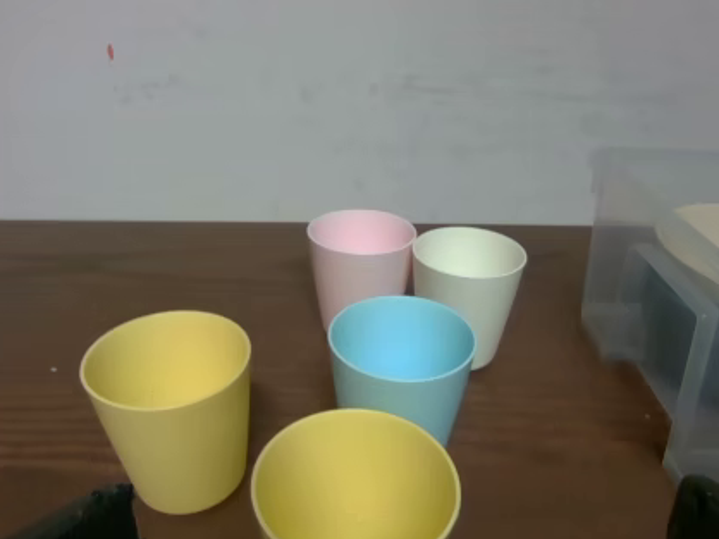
[request] In the photo, is the yellow cup at (165, 371) further right or further left than the blue cup at (401, 341)?
[reply] left
[request] Given a maximum jaw aperture of 10 cm, is the yellow cup at (165, 371) too wide to be grasped between the jaws?
[reply] nope
